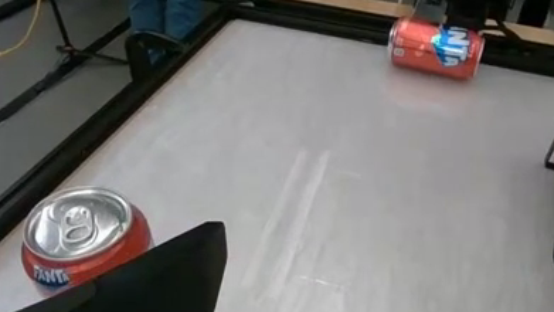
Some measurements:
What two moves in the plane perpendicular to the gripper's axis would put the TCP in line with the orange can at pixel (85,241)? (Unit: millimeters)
It's 145 millimeters left and 65 millimeters down.
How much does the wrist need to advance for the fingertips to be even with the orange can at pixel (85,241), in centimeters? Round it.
About 11 centimeters along the axis.
